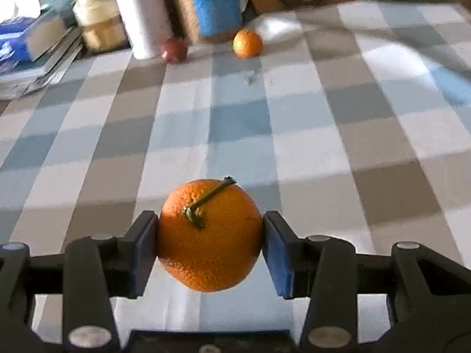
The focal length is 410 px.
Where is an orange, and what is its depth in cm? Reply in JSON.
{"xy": [209, 235], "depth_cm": 12.1}
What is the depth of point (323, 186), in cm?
32.4
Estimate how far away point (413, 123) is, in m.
0.36
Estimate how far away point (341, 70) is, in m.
0.46
